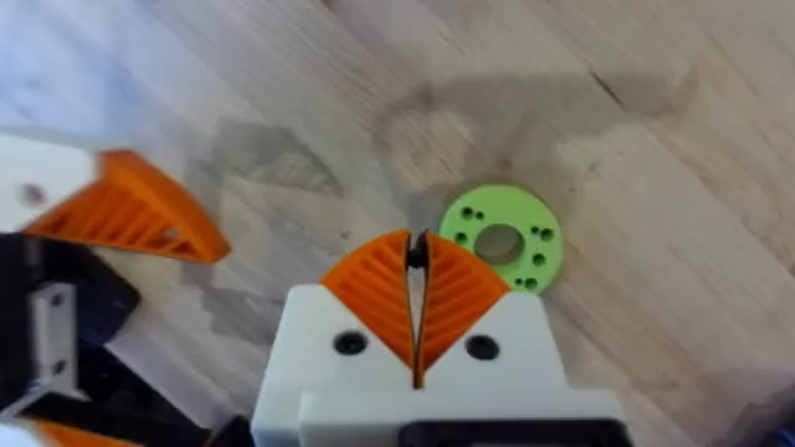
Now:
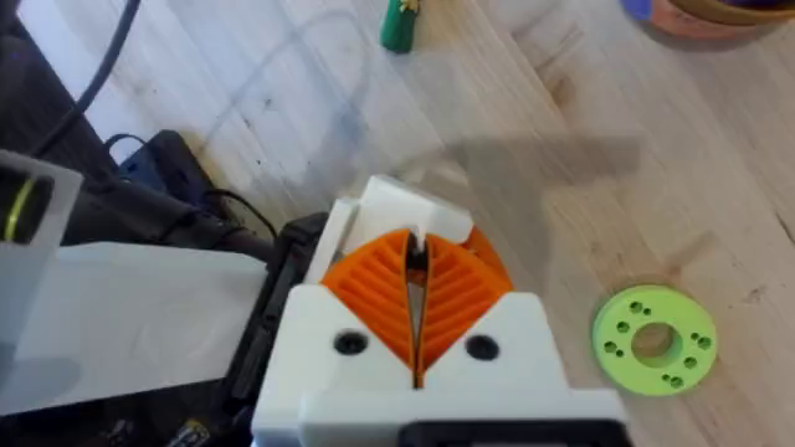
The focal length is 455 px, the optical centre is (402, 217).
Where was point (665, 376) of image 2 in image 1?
[518, 281]
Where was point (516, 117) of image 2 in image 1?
[290, 32]
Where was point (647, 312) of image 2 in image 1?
[480, 216]
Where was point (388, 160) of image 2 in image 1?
[180, 118]
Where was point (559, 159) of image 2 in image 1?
[349, 69]
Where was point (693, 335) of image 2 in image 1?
[534, 230]
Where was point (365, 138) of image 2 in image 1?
[144, 97]
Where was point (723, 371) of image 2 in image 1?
[582, 261]
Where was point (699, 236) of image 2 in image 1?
[520, 118]
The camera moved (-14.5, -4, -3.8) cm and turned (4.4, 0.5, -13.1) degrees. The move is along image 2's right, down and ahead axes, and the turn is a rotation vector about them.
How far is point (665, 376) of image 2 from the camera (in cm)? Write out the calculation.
Match in image 1: (518, 281)
Lens distortion: small
Corrected for the turn = (518, 281) rotated by (-4.4, -0.5, 13.1) degrees = (494, 341)
Disparity in x = 494 - 665 = -171 px
Pixels from centre = 494 - 402 = 92 px
Depth = (focal length * move right - pixels from centre * move ahead) / disparity = (455 * (-14.5) - 92 * (-3.8)) / (-171) = (-6597.5 - (-349.6)) / (-171) = -6247.9 / (-171) = 36.5 cm
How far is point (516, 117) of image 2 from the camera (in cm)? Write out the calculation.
Match in image 1: (290, 32)
Lens distortion: small
Corrected for the turn = (290, 32) rotated by (-4.4, -0.5, 13.1) degrees = (329, 51)
Disparity in x = 329 - 516 = -187 px
Pixels from centre = 329 - 402 = -73 px
Depth = (focal length * move right - pixels from centre * move ahead) / disparity = (455 * (-14.5) - (-73) * (-3.8)) / (-187) = (-6597.5 - 277.4) / (-187) = -6874.9 / (-187) = 36.8 cm
